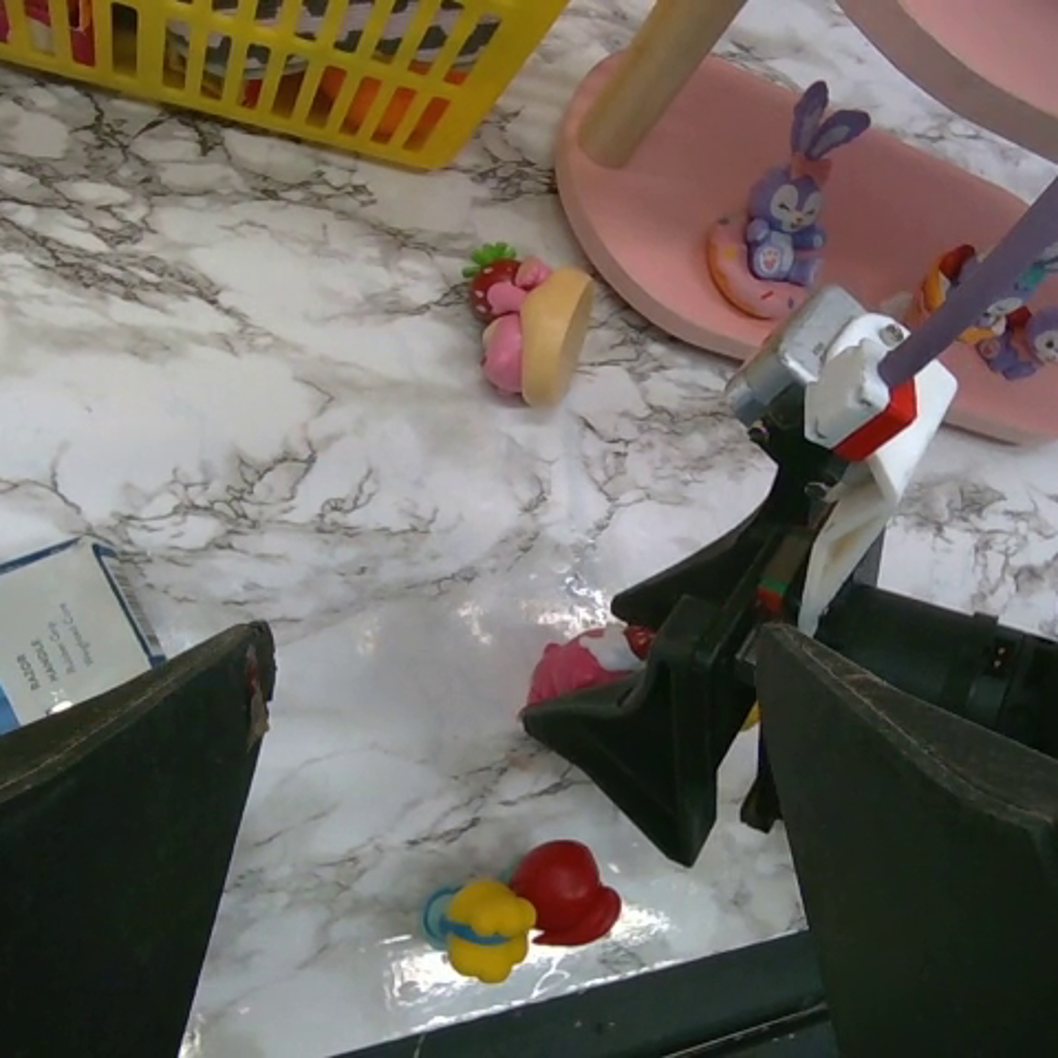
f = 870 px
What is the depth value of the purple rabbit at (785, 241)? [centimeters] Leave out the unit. 41.9
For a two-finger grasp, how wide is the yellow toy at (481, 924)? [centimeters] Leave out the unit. 3.0
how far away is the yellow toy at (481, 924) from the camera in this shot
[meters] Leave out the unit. 0.284
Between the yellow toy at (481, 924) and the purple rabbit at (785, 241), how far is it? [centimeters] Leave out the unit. 33.4
